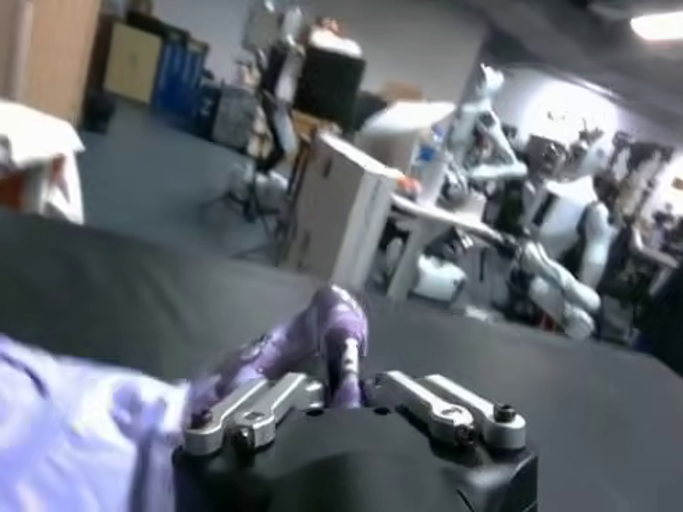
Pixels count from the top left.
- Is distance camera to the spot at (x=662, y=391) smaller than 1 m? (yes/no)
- Yes
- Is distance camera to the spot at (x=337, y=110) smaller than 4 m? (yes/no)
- Yes
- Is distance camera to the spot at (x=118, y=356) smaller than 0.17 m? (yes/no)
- No
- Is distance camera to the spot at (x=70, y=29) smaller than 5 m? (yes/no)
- Yes
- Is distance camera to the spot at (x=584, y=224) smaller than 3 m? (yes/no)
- Yes
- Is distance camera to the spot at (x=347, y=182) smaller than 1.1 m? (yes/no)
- No
